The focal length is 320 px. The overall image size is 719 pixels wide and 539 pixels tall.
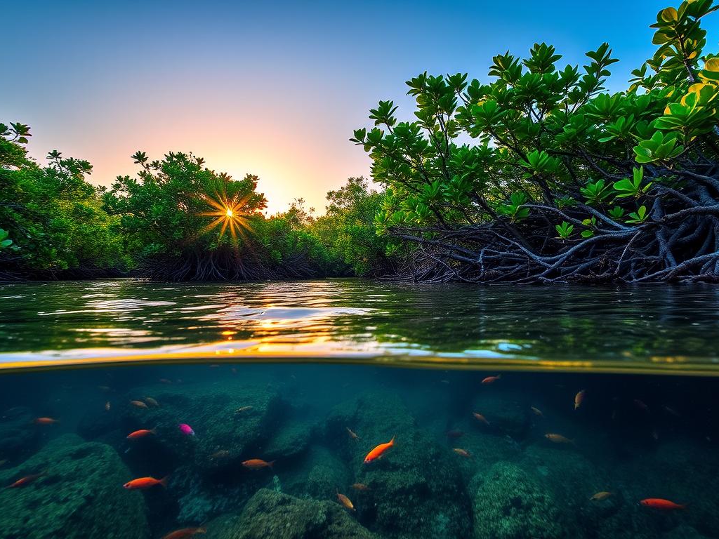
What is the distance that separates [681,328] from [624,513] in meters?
4.52

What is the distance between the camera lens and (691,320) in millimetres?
2258

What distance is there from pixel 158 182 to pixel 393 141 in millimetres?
13138

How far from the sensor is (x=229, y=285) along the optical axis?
10.1 meters

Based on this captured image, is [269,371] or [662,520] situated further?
[269,371]

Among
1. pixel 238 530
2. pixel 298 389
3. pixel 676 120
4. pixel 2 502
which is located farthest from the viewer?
pixel 298 389

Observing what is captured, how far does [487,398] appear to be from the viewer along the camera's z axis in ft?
28.4

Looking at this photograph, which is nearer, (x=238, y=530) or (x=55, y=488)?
(x=238, y=530)

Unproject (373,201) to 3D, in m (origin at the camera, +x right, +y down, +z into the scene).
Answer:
(1.17, -4.87, 23.14)

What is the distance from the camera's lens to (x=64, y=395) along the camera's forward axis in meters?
14.3

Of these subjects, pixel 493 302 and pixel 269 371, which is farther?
pixel 269 371

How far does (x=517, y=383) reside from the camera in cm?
1043

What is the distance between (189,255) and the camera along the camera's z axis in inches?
605

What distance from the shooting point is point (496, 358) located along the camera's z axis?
6.72 ft

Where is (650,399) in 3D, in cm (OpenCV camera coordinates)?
(850, 377, 867)

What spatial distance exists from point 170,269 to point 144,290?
26.9 ft

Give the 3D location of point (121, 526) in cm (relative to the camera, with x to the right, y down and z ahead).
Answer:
(-331, 363, 491)

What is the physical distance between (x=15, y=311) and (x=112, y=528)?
3.24 m

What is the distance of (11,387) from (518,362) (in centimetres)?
914

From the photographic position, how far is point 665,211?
6.02 metres

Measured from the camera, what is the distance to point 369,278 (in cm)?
1438

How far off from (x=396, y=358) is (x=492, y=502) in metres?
4.05

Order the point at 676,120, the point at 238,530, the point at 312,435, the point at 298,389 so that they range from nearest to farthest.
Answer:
the point at 676,120 → the point at 238,530 → the point at 312,435 → the point at 298,389
